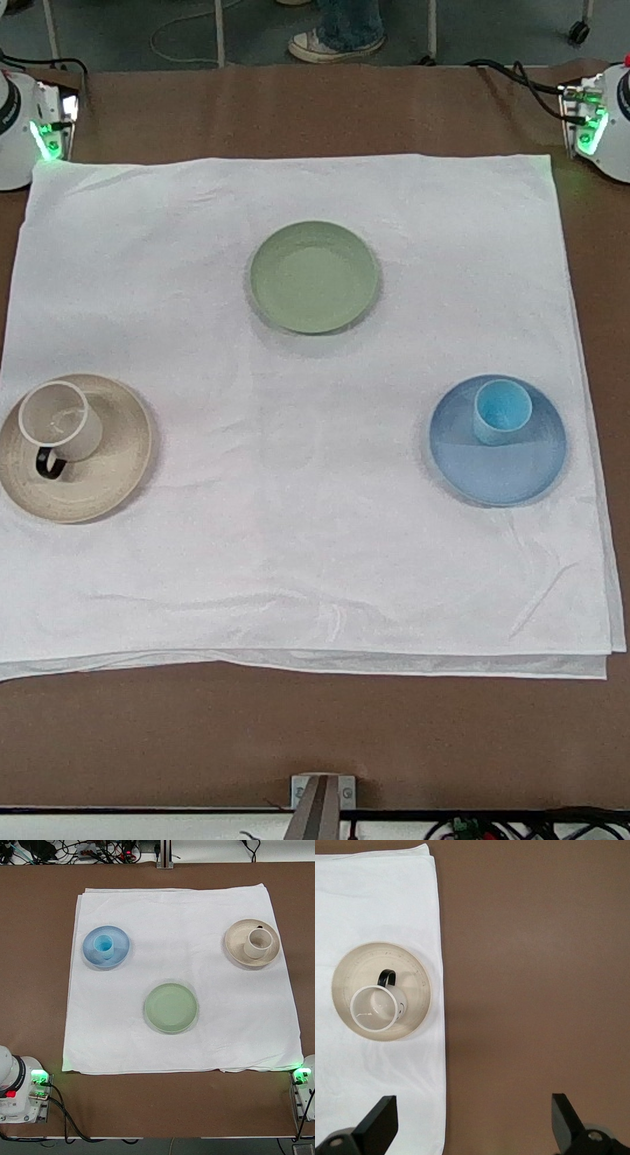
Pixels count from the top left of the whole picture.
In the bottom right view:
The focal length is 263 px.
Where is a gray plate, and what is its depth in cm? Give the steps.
Location: (412, 972)
Opposite edges: (345, 955), (417, 1028)
Apparent span = sqrt((417 - 345)^2 + (1028 - 955)^2) = 103 px
Actual span ≈ 22.8 cm
Distance = focal length * actual span / apparent span = 263 * 22.8 / 103 = 58.2 cm
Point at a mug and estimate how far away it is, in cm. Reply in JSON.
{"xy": [376, 1010], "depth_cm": 61.2}
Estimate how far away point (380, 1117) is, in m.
0.127
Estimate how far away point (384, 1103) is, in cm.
13.7
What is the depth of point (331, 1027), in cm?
62.1
